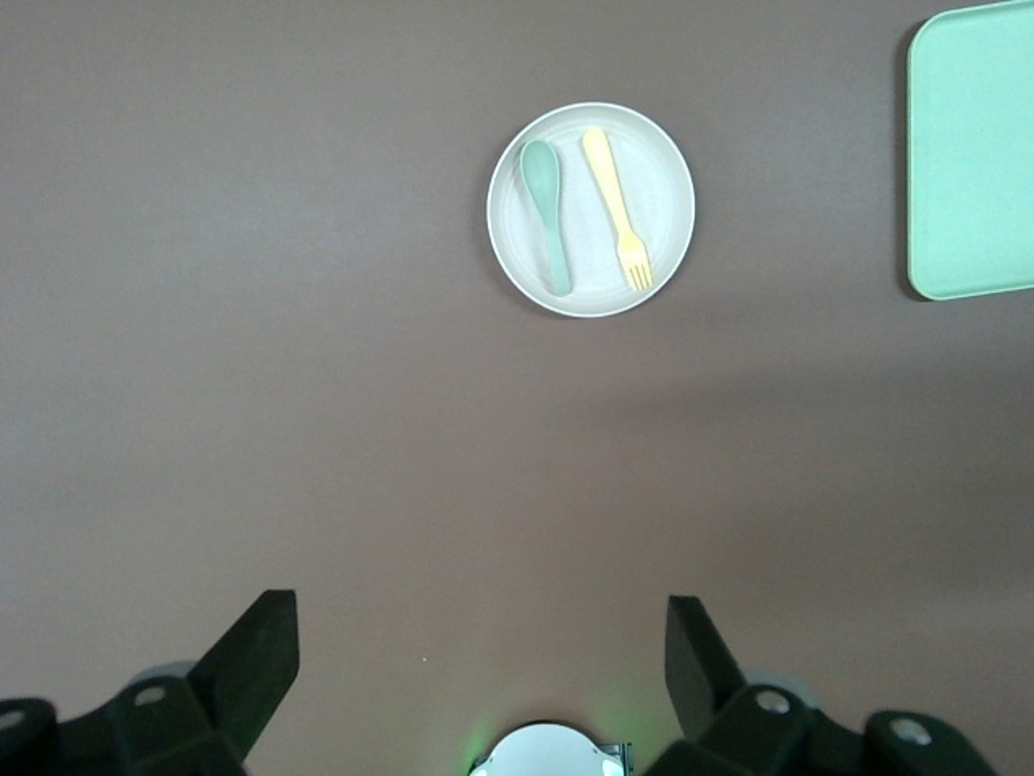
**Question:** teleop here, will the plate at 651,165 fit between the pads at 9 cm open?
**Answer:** No.

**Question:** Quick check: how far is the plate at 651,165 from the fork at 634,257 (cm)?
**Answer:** 9 cm.

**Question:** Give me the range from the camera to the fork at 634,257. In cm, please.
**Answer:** 62 cm.

